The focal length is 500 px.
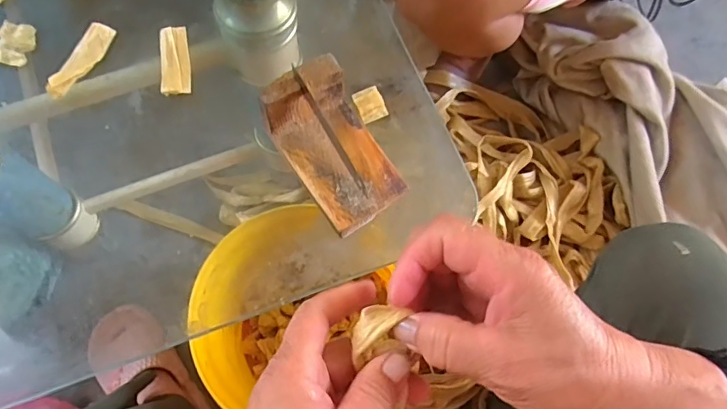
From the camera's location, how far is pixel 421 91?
41.4 centimetres

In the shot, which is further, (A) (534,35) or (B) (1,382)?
(A) (534,35)

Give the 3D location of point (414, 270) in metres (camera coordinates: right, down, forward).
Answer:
(0.023, 0.030, 0.229)

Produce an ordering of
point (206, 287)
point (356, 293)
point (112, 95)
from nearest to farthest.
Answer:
point (356, 293)
point (112, 95)
point (206, 287)

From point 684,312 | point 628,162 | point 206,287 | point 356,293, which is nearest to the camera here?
point 356,293

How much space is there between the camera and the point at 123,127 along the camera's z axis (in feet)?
1.269

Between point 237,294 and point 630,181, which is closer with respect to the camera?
point 237,294

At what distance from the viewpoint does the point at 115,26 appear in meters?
0.421

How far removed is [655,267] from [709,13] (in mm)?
901

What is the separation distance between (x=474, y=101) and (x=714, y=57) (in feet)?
1.649

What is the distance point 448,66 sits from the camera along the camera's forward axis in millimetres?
873

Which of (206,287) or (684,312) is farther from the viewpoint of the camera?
(206,287)

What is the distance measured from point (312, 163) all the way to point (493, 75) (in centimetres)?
67.3

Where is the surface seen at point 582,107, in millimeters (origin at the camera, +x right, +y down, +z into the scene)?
(357, -157, 818)

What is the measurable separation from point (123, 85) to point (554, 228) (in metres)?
0.634

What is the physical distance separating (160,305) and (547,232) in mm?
612

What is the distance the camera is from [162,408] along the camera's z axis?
566mm

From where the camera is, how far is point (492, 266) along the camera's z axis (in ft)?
0.713

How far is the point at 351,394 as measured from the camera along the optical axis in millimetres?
228

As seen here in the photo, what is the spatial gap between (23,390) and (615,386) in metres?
0.705

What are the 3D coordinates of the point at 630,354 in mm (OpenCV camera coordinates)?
(117, 66, 220)

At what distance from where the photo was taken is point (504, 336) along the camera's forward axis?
0.703 feet

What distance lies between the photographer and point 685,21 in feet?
3.230
